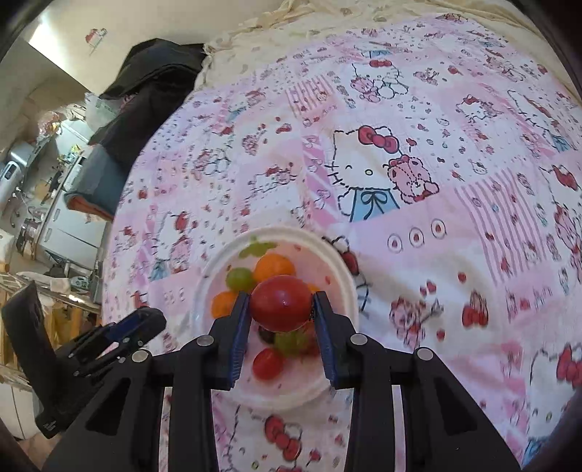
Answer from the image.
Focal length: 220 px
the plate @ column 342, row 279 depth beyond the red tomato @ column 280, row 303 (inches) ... 3.7
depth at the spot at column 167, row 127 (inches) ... 19.0
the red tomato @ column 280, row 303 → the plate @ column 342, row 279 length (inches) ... 4.3
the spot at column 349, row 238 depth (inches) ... 8.0
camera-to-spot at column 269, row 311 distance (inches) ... 4.1
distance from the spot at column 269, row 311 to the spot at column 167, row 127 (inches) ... 23.2
